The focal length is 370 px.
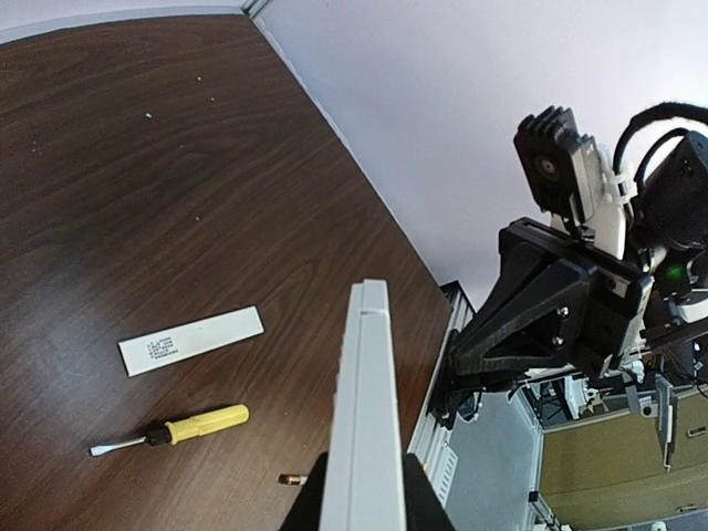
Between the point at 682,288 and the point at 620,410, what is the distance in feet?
9.736

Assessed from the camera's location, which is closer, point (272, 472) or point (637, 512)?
point (272, 472)

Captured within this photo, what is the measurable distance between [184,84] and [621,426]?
3.200 m

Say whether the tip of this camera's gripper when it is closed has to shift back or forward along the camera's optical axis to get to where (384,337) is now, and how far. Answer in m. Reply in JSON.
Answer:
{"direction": "forward", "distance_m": 0.025}

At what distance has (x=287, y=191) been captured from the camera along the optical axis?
1.573ft

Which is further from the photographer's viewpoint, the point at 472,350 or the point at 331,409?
the point at 331,409

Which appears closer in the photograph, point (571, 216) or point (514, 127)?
point (571, 216)

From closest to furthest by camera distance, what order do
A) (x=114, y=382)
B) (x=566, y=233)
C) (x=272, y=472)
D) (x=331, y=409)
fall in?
(x=566, y=233) → (x=114, y=382) → (x=272, y=472) → (x=331, y=409)

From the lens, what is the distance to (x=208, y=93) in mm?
421

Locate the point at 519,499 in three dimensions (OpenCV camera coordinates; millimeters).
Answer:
(361, 517, 710)

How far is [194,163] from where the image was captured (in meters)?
0.374

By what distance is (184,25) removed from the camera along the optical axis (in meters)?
0.418

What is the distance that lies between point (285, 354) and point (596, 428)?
117.32 inches

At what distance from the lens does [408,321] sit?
59.9cm

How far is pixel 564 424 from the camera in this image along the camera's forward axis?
2603mm

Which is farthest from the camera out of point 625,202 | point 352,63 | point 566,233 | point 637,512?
point 637,512

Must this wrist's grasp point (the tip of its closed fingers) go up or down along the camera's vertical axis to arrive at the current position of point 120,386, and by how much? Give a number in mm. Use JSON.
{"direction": "down", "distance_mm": 35}

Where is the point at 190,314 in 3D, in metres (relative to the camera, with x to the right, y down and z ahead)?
(-0.161, 0.035, 0.319)

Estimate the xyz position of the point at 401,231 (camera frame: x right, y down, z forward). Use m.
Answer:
(0.068, -0.083, 0.682)

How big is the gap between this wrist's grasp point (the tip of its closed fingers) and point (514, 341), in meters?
0.139

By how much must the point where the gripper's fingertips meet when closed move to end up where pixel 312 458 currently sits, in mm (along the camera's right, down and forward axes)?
(-56, 141, 272)

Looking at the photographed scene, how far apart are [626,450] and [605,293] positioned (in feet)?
9.600

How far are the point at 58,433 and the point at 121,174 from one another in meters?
0.239

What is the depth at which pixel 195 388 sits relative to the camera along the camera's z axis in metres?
0.297

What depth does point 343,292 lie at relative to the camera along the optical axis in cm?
49.7

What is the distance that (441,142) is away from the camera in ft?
2.051

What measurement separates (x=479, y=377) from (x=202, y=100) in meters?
0.590
